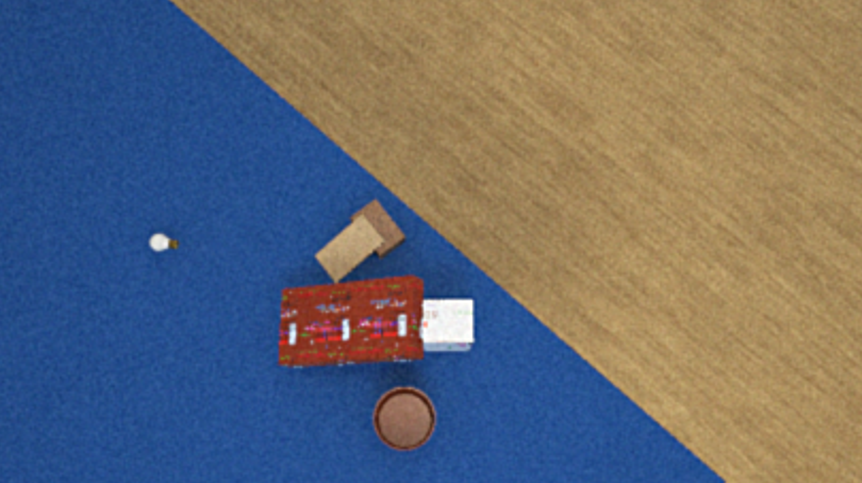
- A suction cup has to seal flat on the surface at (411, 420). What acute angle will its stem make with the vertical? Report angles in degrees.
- approx. 0 degrees
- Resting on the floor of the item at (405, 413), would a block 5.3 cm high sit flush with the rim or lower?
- no
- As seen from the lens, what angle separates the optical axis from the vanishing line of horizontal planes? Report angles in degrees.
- approx. 74 degrees
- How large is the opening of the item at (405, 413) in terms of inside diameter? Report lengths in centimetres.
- approx. 7.3 cm
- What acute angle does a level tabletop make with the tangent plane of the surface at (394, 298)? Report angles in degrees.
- approx. 25 degrees
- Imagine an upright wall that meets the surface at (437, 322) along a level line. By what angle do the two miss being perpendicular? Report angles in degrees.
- approx. 0 degrees
